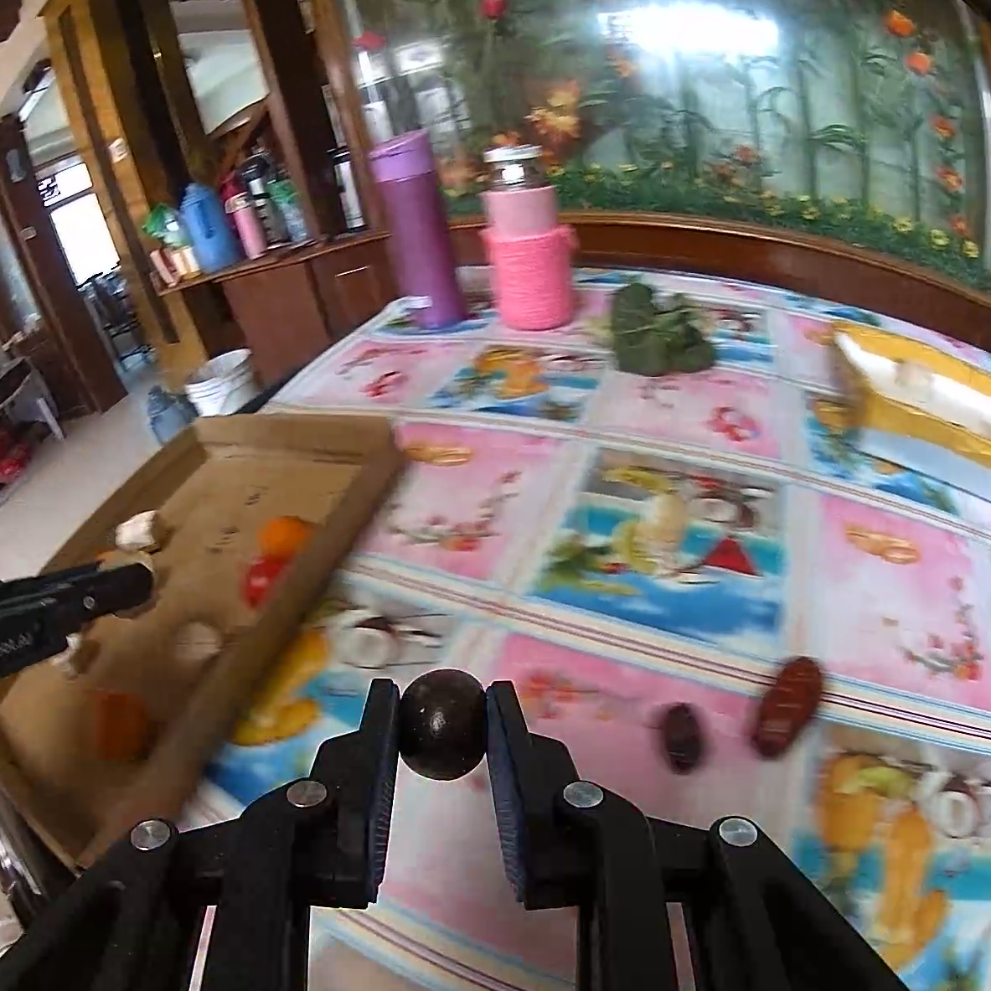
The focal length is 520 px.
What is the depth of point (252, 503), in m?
0.341
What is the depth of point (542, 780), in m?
0.079
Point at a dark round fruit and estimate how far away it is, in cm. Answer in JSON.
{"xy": [441, 717], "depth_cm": 10.8}
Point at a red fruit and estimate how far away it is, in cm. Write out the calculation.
Position in the image: (264, 570)
Edge pixels: (245, 600), (274, 555)
Apparent size = √((274 − 245)² + (600 − 555)²) = 54 px
Physical size ≈ 2.7 cm
Depth = focal length × physical size / apparent size = 520 × 2.7 / 54 = 26.0 cm
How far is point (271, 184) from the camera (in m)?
1.376
